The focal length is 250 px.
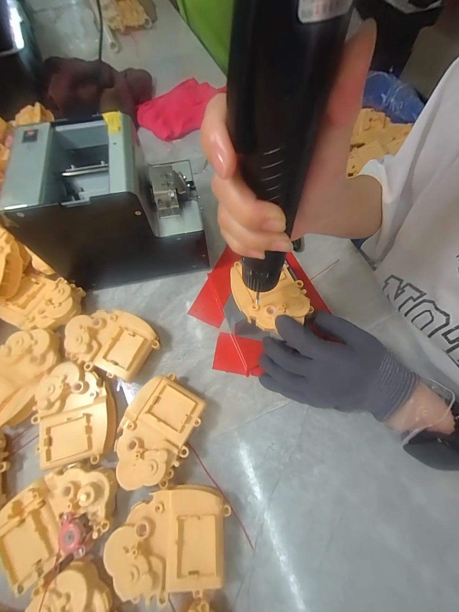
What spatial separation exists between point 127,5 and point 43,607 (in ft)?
3.716

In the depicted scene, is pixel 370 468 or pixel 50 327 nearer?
pixel 370 468

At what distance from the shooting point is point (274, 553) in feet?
0.766

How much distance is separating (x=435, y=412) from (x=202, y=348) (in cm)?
24.1

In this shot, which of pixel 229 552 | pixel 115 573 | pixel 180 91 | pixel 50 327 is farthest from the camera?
pixel 180 91

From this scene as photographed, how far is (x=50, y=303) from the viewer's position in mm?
305

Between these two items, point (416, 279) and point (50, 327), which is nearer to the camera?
point (416, 279)

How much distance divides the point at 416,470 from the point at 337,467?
0.076 m

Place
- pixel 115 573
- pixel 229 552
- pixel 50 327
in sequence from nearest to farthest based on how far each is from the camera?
pixel 115 573 < pixel 229 552 < pixel 50 327

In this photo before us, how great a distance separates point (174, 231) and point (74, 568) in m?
0.320

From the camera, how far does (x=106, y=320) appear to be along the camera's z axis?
305 millimetres

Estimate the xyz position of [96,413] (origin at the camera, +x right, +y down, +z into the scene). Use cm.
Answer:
(-13.7, 11.1, 26.2)

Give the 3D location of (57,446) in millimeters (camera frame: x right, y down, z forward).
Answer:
(-170, 138, 251)

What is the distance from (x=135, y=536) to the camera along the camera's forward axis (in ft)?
0.711

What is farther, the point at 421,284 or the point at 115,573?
the point at 421,284

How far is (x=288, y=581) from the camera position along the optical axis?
0.225 meters

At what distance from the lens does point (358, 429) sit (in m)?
0.275

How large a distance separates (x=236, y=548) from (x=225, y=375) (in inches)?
6.17

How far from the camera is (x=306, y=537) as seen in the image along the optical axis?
236mm

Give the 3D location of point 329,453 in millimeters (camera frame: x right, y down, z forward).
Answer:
(104, 154, 266)

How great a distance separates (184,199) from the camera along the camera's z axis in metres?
0.311

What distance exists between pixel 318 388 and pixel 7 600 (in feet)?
1.103

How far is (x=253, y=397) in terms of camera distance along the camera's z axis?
0.291m
